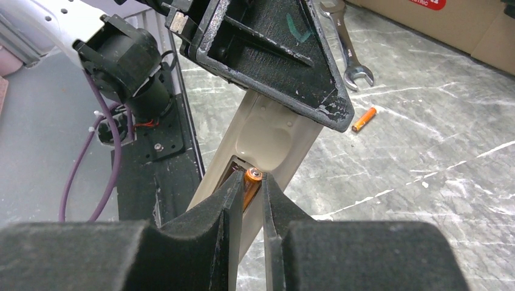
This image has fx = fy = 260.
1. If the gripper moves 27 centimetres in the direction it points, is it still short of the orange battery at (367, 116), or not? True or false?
false
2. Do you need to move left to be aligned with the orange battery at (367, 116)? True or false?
false
